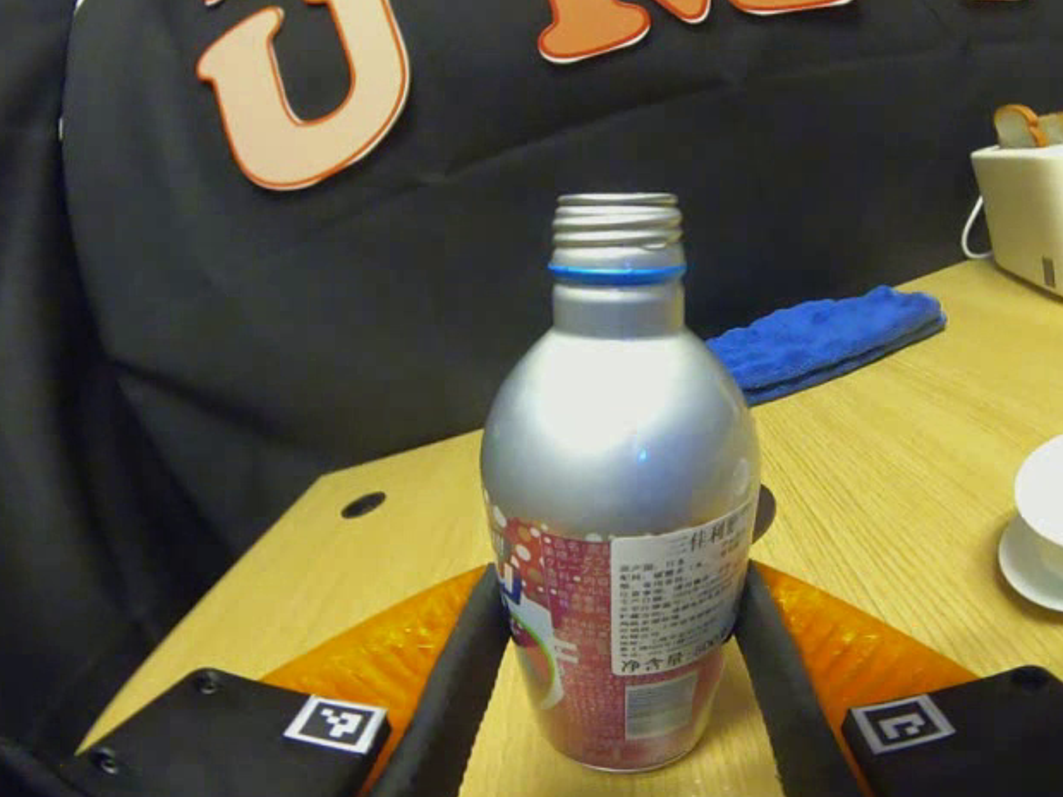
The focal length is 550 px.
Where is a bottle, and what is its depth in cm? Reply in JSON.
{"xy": [620, 464], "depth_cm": 9.6}
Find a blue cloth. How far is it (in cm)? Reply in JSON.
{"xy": [820, 335], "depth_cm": 47.8}
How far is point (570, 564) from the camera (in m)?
0.10
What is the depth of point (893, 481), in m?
0.28
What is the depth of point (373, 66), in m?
0.49
